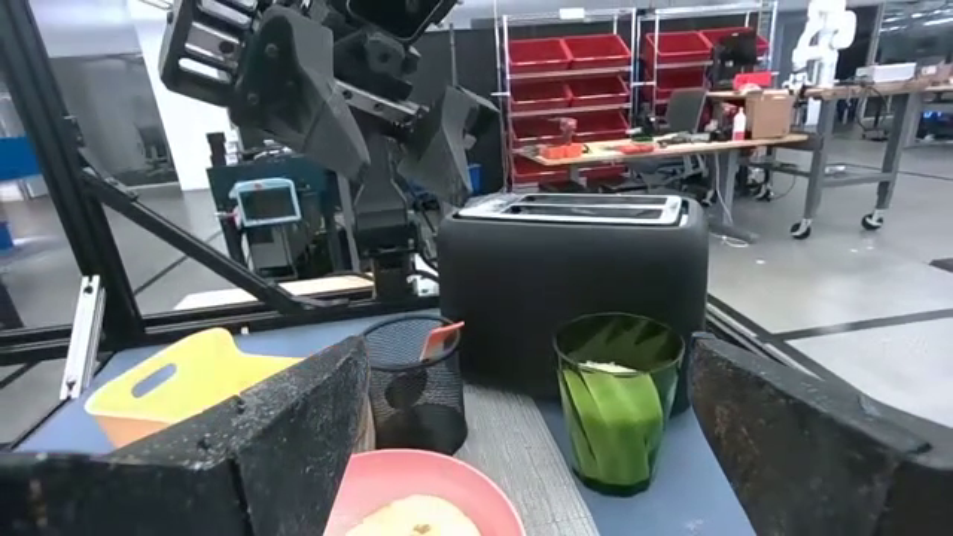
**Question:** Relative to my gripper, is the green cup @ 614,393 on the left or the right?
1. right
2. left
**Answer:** 1

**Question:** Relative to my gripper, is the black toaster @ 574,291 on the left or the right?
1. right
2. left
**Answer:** 1

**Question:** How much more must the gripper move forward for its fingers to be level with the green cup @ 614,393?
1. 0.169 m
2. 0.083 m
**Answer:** 1

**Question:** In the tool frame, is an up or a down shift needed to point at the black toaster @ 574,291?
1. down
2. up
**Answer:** 1

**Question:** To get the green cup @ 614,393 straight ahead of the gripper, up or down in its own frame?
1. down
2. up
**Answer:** 1

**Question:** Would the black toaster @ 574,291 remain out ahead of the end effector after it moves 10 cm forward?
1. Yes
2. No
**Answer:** 1

